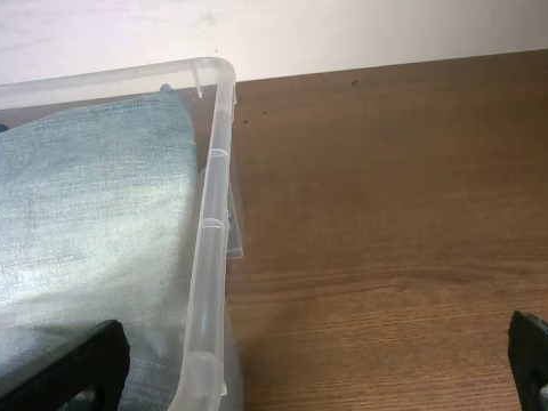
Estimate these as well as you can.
How far does the surface at (186, 380) sit from the surface at (351, 43)? approx. 22.2 inches
The surface at (426, 373) vs the surface at (513, 81), which is nearer the lens? the surface at (426, 373)
How far is the surface at (304, 104) from where the picture was taken? approx. 20.4 inches
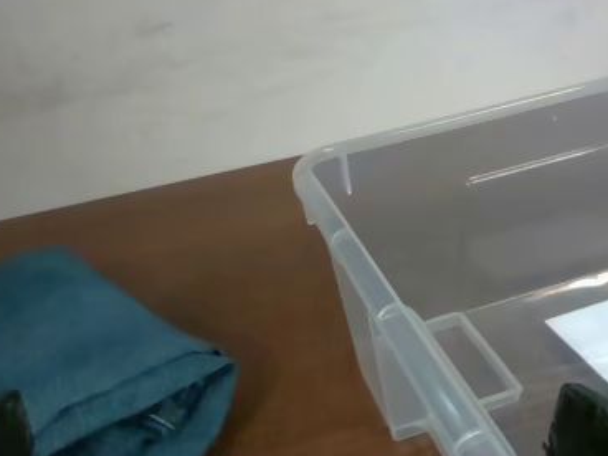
How far does the surface at (453, 58) sit from the surface at (276, 30)? approx. 7.9 inches
The surface at (493, 347) vs the surface at (167, 65), which is nearer the lens? the surface at (493, 347)
How far is the surface at (276, 30) from where the picture was taken? approx. 22.0 inches
